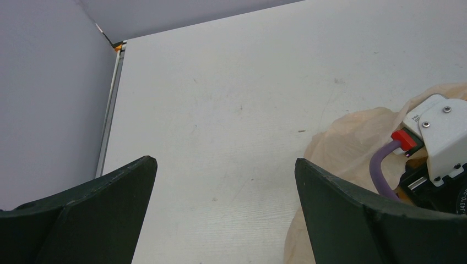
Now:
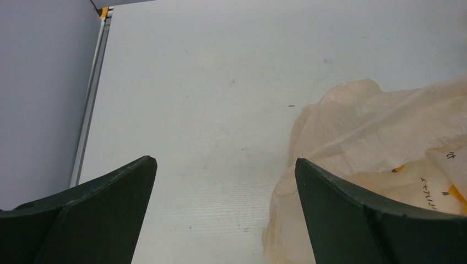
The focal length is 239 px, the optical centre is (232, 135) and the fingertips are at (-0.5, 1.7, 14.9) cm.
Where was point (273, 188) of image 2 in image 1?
[286, 221]
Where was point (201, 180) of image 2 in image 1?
[210, 212]
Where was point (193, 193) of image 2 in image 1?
[203, 226]
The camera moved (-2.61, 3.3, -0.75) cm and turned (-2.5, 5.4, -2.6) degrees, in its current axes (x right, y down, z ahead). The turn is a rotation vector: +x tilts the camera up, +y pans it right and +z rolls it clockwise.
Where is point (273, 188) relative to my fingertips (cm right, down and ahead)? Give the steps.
Match in image 1: (286, 221)
Lens distortion: small
Without the rotation = (286, 221) rotated by (2.5, -5.4, 2.6) degrees = (259, 210)
Disparity in y = 210 - 188 = 22 px
Pixels from centre = 210 - 135 = 75 px
Depth = (focal length · move down - pixels from centre · move ahead) / disparity = (239 · 3.3 - 75 · (-0.75)) / 22 = (788.7 - (-56.25)) / 22 = 844.95 / 22 = 38.4 cm
Right of the camera = (x - centre x) · depth / focal length = (273 - 232) · 38.4 / 239 = 6.6 cm
Down from the camera = (y - centre y) · depth / focal length = (188 - 135) · 38.4 / 239 = 8.5 cm
From the fingertips = (right, down, depth) - fingertips = (6.6, 8.5, 38.4) - (-0.5, 1.7, 14.9) = (7.1, 6.8, 23.5) cm
Would the fingertips close on that exact spot? no
